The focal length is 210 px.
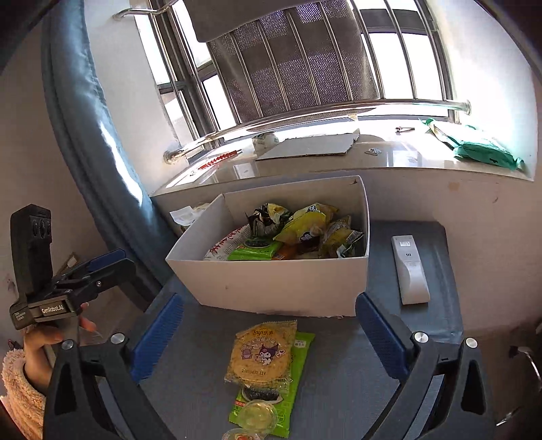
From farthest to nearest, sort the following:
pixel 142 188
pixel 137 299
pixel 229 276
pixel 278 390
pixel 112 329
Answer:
pixel 137 299
pixel 112 329
pixel 142 188
pixel 229 276
pixel 278 390

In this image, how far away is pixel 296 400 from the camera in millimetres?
190

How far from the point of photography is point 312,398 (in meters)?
0.186

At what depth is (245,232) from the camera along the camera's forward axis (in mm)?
405

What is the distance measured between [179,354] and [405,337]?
0.337 meters

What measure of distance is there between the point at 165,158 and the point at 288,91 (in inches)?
22.99

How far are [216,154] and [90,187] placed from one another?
56.6cm

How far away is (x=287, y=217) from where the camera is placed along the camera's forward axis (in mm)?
368

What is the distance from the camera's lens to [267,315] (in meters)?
0.307

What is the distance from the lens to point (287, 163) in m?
0.486

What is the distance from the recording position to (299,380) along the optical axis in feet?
0.687

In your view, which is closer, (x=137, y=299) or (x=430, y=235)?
(x=430, y=235)

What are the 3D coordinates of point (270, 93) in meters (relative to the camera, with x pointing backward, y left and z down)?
(-0.714, -0.013, -0.576)

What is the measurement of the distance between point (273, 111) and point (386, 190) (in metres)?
0.628

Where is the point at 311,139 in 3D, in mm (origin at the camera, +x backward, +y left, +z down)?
(-610, -142, -303)

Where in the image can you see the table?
[190,389]

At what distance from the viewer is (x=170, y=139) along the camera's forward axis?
2.630ft

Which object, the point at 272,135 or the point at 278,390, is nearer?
the point at 278,390
